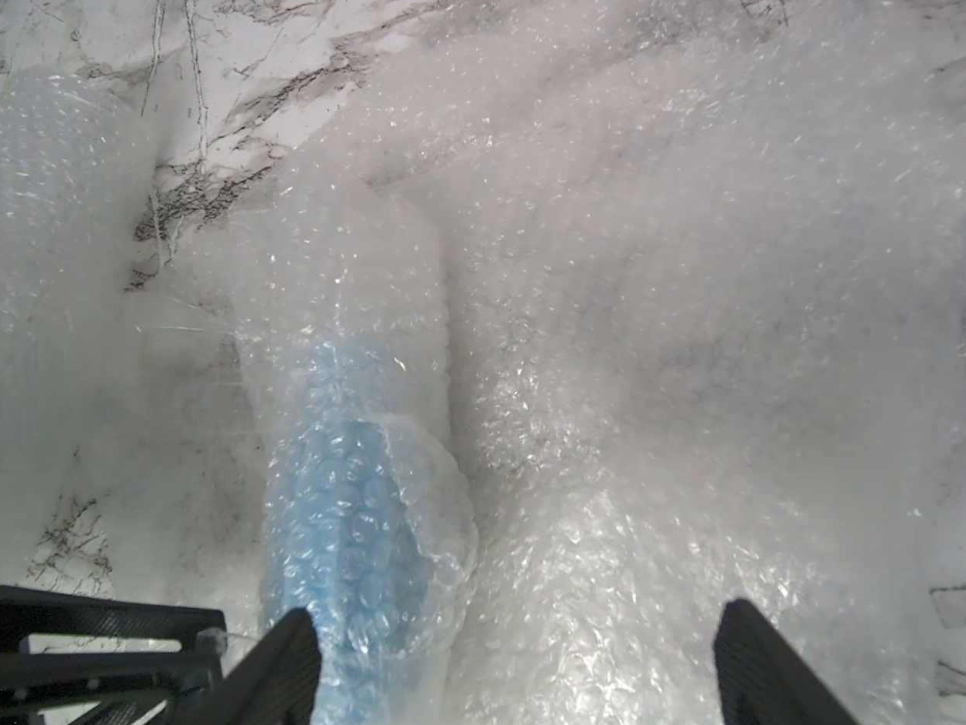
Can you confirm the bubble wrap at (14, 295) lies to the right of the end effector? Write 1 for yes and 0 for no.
0
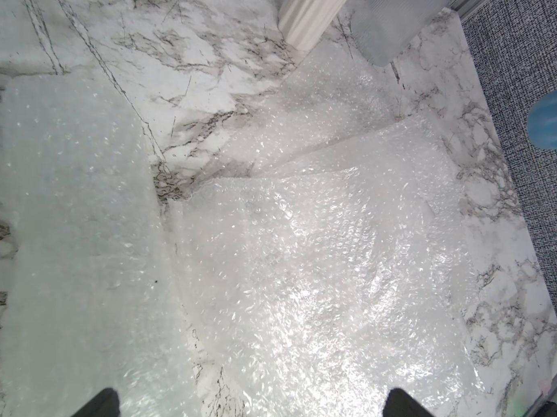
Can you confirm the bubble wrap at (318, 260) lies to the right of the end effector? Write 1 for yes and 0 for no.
1
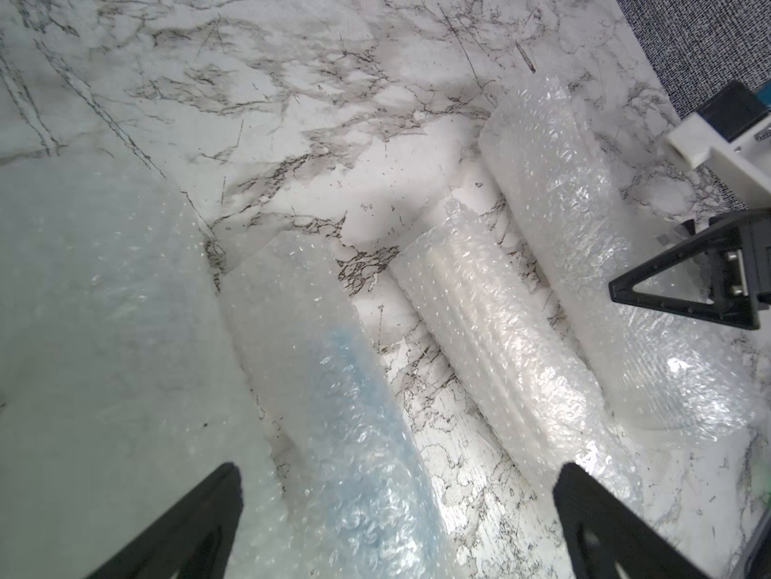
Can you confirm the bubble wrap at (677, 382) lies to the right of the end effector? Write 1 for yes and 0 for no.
1
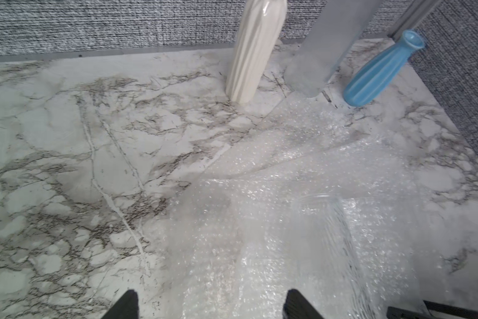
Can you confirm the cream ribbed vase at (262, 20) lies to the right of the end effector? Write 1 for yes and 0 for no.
1
